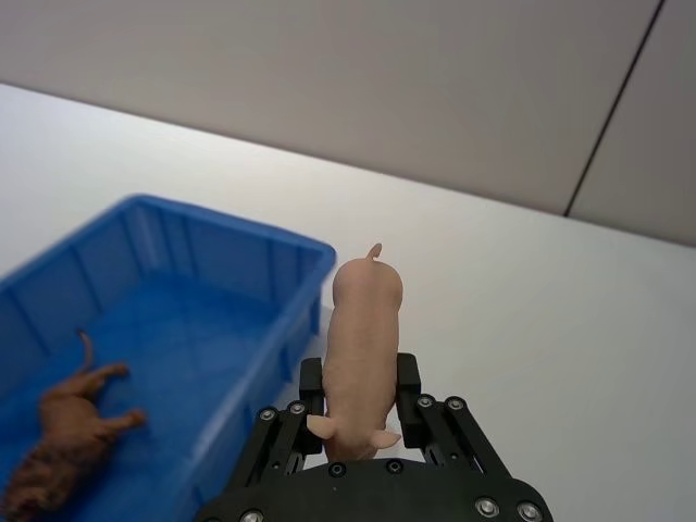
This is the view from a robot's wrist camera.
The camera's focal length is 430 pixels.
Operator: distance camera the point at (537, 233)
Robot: About 45.8 cm
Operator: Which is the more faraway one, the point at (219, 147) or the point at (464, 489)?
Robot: The point at (219, 147)
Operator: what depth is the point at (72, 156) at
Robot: About 52.9 cm
